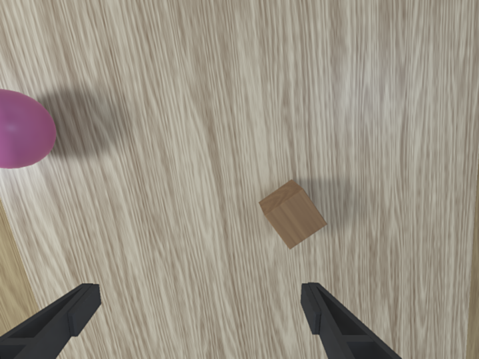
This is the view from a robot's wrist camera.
Which side would I find the ball on relative to my fingers, left or right?
Answer: left
How far ahead of the fingertips, along the approach axis, is the cube?
Answer: around 157 mm
What forward distance along the gripper's pointing direction separates the fingertips from the ball?
Answer: around 138 mm
For the fingertips to meet the point at column 135, row 112, what sideways, vertical and forward/back shift is required?
Answer: left: 86 mm / up: 65 mm / forward: 195 mm
do i go right to grab the cube? (yes/no)
Answer: yes
